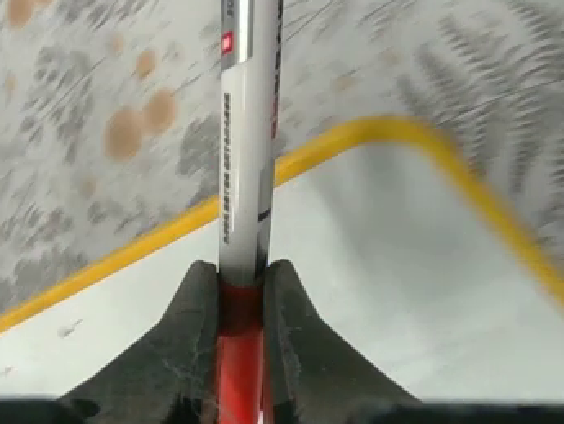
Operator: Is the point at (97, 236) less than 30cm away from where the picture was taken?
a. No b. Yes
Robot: a
